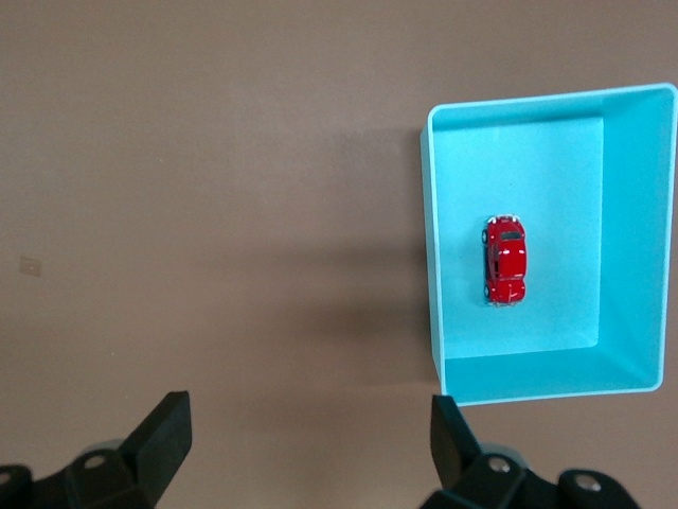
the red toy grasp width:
4.4 cm.
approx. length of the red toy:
10.9 cm.
